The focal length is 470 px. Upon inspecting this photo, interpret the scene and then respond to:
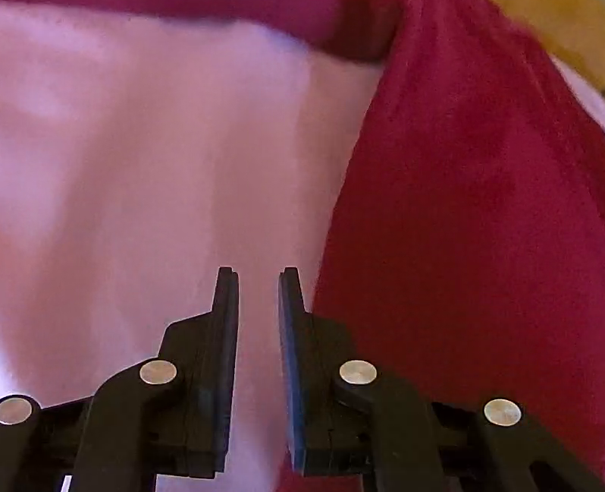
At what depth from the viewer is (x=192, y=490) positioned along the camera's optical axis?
0.164 m

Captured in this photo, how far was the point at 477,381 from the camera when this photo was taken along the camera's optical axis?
215 millimetres

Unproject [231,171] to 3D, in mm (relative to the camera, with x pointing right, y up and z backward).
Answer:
(-36, 37, -233)

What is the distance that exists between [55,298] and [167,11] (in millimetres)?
187

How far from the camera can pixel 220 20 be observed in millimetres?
274

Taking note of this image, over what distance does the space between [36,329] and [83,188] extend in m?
0.066

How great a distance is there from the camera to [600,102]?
66.7cm

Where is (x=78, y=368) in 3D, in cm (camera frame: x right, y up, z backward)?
(-8.2, -4.9, -15.8)

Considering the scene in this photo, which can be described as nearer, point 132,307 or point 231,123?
point 132,307

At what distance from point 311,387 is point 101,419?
36 mm

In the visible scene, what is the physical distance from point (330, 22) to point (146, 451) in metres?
0.317

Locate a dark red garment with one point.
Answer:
[481, 238]

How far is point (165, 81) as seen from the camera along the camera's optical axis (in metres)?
0.234

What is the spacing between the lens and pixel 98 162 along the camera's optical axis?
7.70 inches

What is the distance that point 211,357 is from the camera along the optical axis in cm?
8.5

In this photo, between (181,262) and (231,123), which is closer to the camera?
(181,262)

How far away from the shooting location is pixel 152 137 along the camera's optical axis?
0.216m
